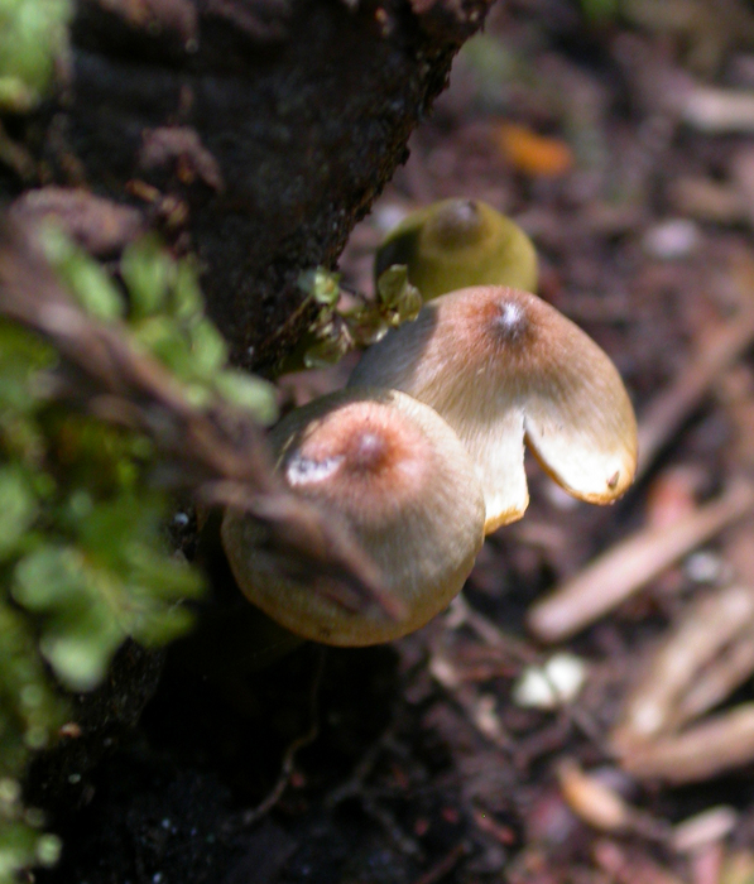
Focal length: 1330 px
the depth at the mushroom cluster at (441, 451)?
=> roughly 9cm
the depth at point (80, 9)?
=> roughly 8cm
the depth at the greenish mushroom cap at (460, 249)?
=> roughly 11cm
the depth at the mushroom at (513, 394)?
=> roughly 10cm
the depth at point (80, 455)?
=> roughly 8cm
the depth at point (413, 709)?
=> roughly 12cm
